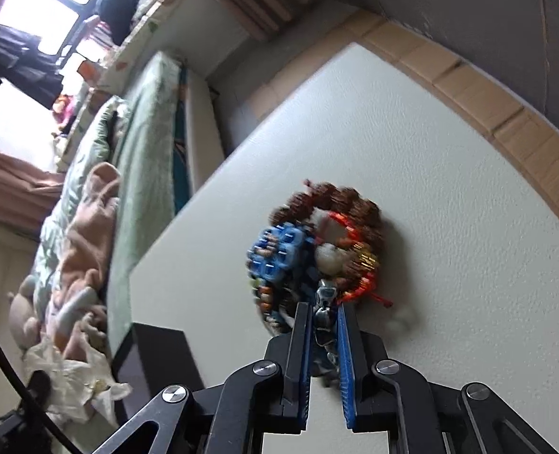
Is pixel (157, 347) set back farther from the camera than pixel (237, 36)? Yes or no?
No

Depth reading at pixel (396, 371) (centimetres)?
6.9cm

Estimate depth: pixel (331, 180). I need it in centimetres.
20.8cm

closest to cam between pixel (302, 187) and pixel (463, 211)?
Pixel (463, 211)

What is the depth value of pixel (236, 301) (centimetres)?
23.7cm

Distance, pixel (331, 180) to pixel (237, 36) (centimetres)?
164.3cm

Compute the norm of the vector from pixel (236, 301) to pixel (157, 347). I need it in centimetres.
9.0cm

